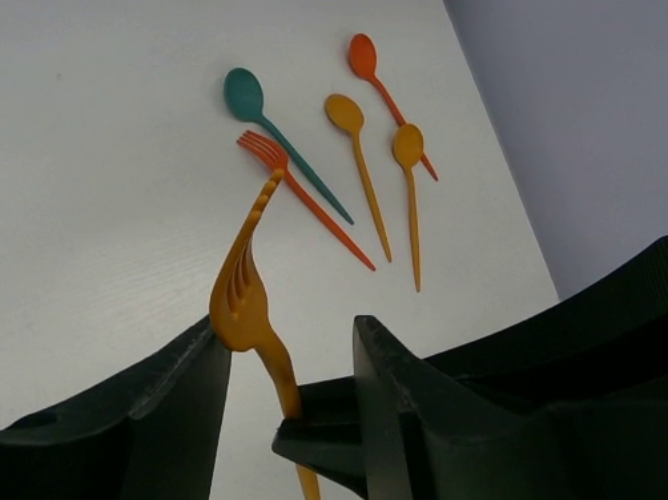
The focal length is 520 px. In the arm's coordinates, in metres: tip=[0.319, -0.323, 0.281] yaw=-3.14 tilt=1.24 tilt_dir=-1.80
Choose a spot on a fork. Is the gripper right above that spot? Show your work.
Fork: at (238, 313)
Going straight down, the gripper lands at: (96, 374)
Gap right in the picture ≈ -0.020 m (measured parallel to the ground, though from here the point appears right of the landing spot)
Gap up in the picture ≈ -0.001 m
Picture right, in the arm's axes = (cos(yaw), sin(yaw)) = (cos(-3.14), sin(-3.14)) = (-1.000, -0.002)
Picture up, in the arm's axes = (-sin(yaw), cos(yaw)) = (0.002, -1.000)
Move = gap right * picture right + gap up * picture up = -0.020 * (-1.000, -0.002) + (-0.001) * (0.002, -1.000) = (0.020, 0.001) m
Target = tip + move = (0.319, -0.323) + (0.020, 0.001) = (0.339, -0.322) m
Length of the move = sqrt(0.020^2 + 0.001^2) = 0.02002 m
Lined up (within 0.02 m)? 0.02002 >= 0.02, so no
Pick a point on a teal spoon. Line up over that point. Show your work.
Teal spoon: at (244, 93)
Going straight down, the gripper lands at: (96, 374)
Gap right in the picture ≈ 0.088 m
Gap up in the picture ≈ 0.241 m
Picture right, in the arm's axes = (cos(yaw), sin(yaw)) = (cos(-3.14), sin(-3.14)) = (-1.000, -0.002)
Picture up, in the arm's axes = (-sin(yaw), cos(yaw)) = (0.002, -1.000)
Move = gap right * picture right + gap up * picture up = 0.088 * (-1.000, -0.002) + 0.241 * (0.002, -1.000) = (-0.088, -0.241) m
Target = tip + move = (0.319, -0.323) + (-0.088, -0.241) = (0.231, -0.564) m
Length of the move = sqrt((-0.088)^2 + (-0.241)^2) = 0.257 m
Lined up to begin with (within 0.02 m)? 0.257 >= 0.02, so no
